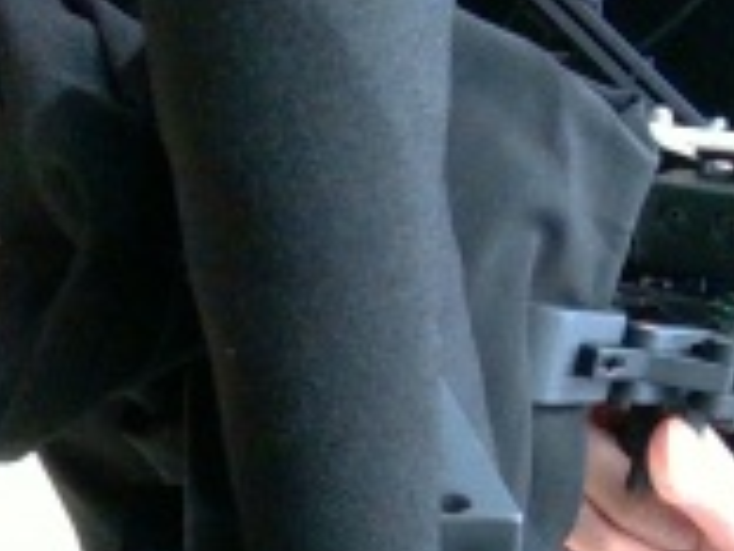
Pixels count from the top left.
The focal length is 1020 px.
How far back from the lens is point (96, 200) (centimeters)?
About 10.6 cm
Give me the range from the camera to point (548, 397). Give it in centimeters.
About 26.0 cm
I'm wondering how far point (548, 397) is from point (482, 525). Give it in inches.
About 7.2 in
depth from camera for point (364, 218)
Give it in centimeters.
About 6.4 cm
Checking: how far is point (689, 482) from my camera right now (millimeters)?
About 296 mm
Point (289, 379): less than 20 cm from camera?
Yes
